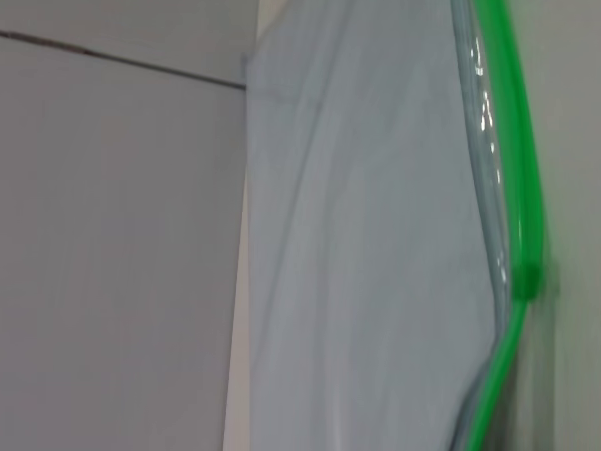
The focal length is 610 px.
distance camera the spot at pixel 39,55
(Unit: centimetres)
39.1 centimeters.
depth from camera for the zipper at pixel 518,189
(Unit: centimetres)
20.6 centimeters.
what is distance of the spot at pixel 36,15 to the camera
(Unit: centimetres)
38.7 centimeters.
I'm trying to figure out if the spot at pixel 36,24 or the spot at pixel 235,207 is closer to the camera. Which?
The spot at pixel 36,24.
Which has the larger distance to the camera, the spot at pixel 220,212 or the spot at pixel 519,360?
The spot at pixel 220,212.
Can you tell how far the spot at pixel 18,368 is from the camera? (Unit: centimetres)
37.1 centimeters.
